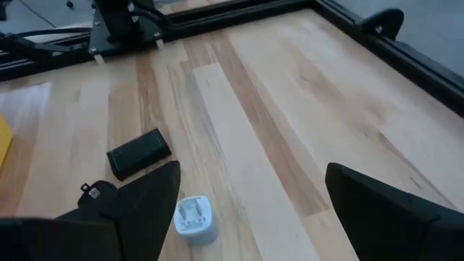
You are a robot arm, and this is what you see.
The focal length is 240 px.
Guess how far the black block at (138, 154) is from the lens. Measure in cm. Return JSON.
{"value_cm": 25.5}
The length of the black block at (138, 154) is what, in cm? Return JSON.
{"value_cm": 6.1}
